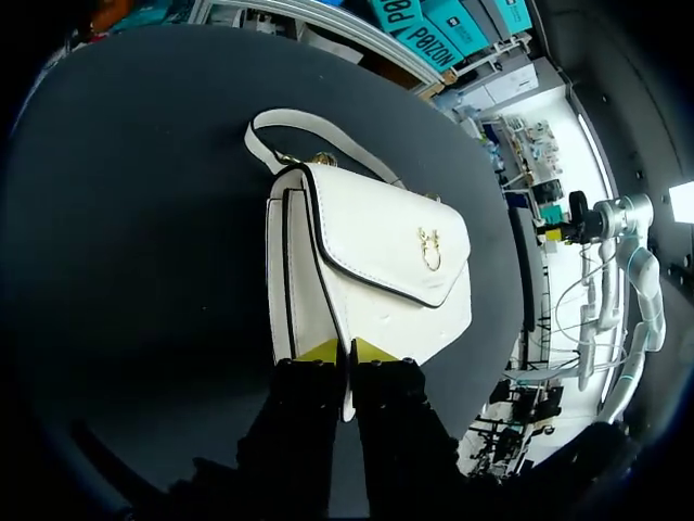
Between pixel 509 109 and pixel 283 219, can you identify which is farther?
pixel 509 109

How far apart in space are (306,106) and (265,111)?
5.3 cm

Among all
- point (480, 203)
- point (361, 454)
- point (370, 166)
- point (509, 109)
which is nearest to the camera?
point (361, 454)

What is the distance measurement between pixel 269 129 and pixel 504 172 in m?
5.055

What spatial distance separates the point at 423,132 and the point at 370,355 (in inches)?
15.77

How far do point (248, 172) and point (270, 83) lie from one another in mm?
120

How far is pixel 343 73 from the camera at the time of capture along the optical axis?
25.7cm

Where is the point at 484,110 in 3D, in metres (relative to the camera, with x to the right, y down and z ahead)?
(2.781, -2.999, 3.292)

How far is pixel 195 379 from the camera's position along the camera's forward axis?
4.28 inches

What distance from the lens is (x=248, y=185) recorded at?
15.5 centimetres

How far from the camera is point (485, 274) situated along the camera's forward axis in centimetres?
41.1

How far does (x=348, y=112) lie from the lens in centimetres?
24.2

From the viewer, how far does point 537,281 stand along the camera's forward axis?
3.683 ft

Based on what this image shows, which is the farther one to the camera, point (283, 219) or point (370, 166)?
point (370, 166)

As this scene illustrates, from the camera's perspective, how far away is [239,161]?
15.2 centimetres

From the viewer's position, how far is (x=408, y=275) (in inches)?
5.20

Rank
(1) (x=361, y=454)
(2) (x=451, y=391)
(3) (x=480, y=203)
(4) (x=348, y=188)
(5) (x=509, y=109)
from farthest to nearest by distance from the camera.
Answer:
(5) (x=509, y=109)
(3) (x=480, y=203)
(2) (x=451, y=391)
(1) (x=361, y=454)
(4) (x=348, y=188)

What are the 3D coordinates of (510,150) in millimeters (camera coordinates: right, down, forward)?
(3340, -2210, 3415)

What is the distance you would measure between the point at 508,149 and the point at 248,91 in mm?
5157

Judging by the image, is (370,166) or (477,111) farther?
(477,111)

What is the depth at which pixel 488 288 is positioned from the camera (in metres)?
0.415

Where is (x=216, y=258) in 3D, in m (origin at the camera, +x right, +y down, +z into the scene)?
(-0.085, 0.000, 0.134)

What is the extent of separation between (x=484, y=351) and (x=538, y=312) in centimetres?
118.7
